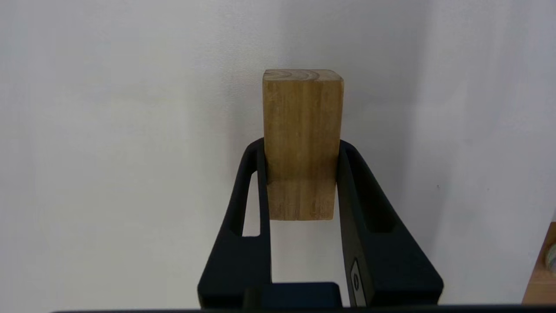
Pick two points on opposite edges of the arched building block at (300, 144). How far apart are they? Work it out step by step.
Actual size ≈ 2.9 cm
Edge pixels: (264, 144), (339, 144)
Size in pixels = 339 - 264 = 75 px
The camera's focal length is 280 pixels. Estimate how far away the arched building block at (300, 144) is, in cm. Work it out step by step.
Distance from the camera = focal length * actual size / size in pixels = 280 * 2.9 / 75 = 10.8 cm
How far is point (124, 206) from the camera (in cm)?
15.1
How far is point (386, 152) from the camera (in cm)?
13.6
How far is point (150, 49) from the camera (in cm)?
12.2
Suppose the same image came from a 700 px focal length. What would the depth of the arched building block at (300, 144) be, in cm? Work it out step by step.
Distance from the camera = focal length * actual size / size in pixels = 700 * 2.9 / 75 = 27.1 cm
